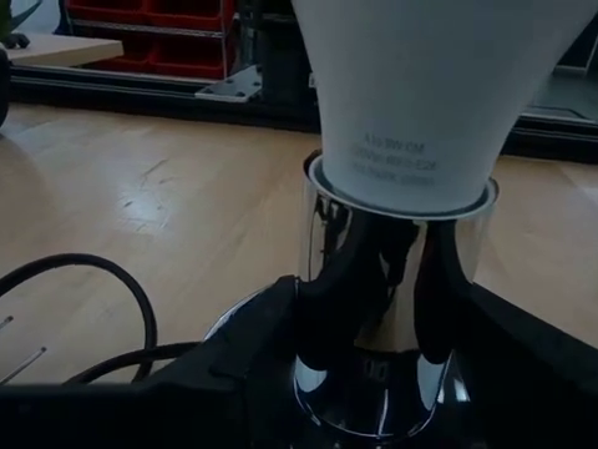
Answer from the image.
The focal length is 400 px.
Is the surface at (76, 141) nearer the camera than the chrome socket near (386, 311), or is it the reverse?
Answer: The chrome socket near (386, 311).
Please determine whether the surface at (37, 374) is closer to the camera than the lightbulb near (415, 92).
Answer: No.
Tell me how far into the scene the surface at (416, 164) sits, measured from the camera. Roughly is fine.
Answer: About 7 cm.
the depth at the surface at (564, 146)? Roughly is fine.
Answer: About 37 cm.
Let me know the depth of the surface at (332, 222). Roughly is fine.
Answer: About 8 cm.
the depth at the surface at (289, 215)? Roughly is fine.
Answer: About 26 cm.
